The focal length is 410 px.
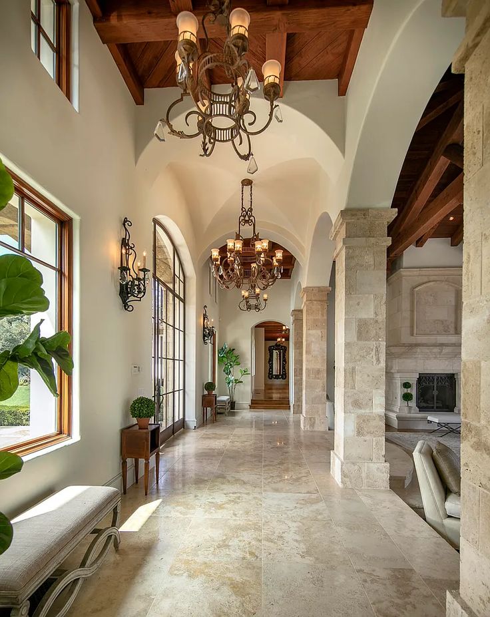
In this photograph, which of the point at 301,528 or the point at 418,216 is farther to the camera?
the point at 418,216

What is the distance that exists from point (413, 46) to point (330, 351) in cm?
1098

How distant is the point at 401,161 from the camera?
393 centimetres

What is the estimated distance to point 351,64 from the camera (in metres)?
3.95

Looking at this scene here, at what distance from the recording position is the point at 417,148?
654 cm

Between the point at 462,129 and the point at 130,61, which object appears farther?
the point at 462,129

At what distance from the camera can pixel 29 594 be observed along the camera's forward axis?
1.73 meters

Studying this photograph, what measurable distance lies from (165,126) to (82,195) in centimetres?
90

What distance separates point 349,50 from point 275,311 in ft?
33.0

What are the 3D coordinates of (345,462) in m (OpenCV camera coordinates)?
(1.07, 1.65, 4.41)

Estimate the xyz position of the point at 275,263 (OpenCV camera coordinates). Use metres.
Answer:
(0.47, -0.68, 6.29)

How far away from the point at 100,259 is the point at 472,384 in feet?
10.0

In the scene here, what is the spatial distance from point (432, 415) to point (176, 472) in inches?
283

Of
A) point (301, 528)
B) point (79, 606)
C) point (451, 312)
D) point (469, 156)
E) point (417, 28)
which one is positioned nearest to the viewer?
point (469, 156)

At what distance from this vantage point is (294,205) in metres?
7.45

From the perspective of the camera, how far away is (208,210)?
7668 mm

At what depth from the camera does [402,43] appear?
2814mm

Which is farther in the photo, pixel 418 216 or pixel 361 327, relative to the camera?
pixel 418 216

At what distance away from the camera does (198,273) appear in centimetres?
883

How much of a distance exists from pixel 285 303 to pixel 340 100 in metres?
9.60

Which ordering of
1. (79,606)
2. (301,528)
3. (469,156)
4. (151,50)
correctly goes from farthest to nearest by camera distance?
1. (151,50)
2. (301,528)
3. (79,606)
4. (469,156)

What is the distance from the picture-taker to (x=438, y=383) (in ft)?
35.9

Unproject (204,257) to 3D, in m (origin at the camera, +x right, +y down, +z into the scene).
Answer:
(-0.88, -1.10, 8.87)
